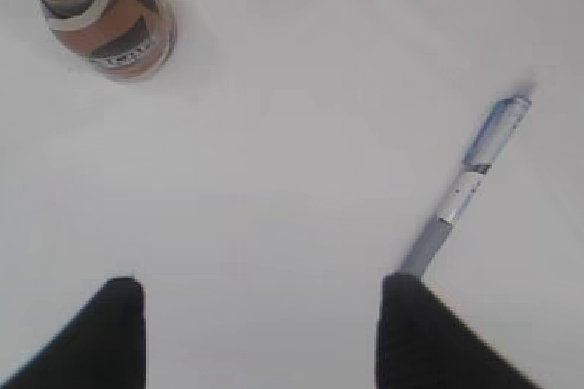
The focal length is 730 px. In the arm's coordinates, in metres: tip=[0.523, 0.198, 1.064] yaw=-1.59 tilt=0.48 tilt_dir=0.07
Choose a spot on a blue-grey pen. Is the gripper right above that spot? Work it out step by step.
Blue-grey pen: pixel (508, 112)
Where the gripper would land: (280, 250)
Error right in the picture: about 0.129 m
Error up in the picture: about 0.078 m
Picture right, in the arm's axes = (cos(yaw), sin(yaw)) = (cos(-1.59), sin(-1.59)) = (-0.019, -1.000)
Picture up, in the arm's axes = (-sin(yaw), cos(yaw)) = (1.000, -0.019)
Move = error right * picture right + error up * picture up = 0.129 * (-0.019, -1.000) + 0.078 * (1.000, -0.019) = (0.076, -0.130) m
New position = tip + move = (0.523, 0.198) + (0.076, -0.130) = (0.599, 0.068) m
Distance to move = sqrt(0.076^2 + (-0.130)^2) = 0.151 m
Lined up (within 0.02 m)? 0.151 >= 0.02, so no
